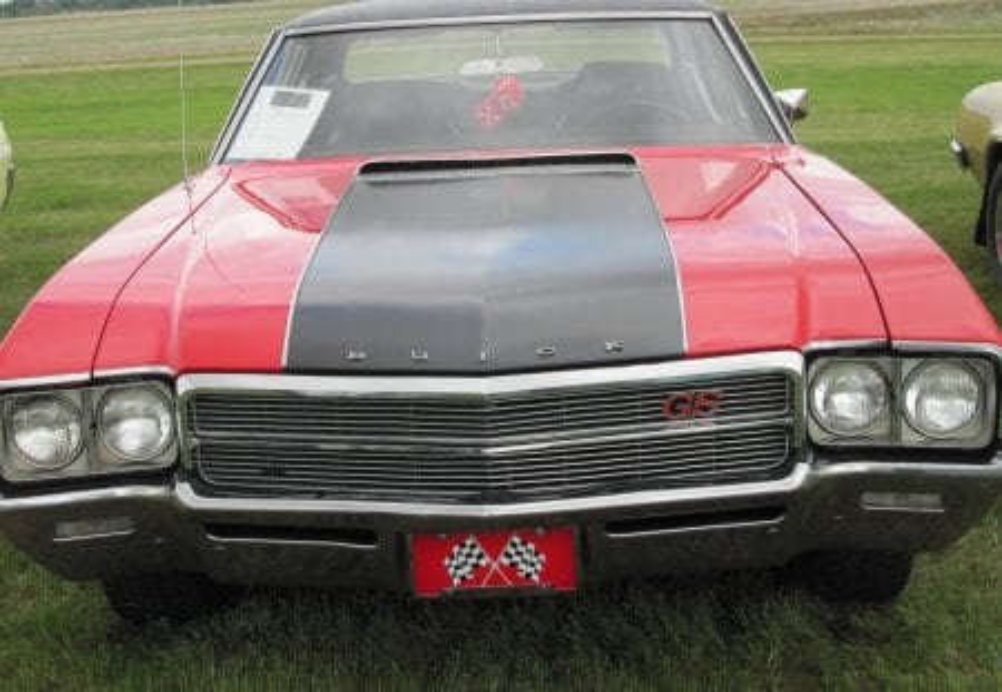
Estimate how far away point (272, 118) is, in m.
3.648
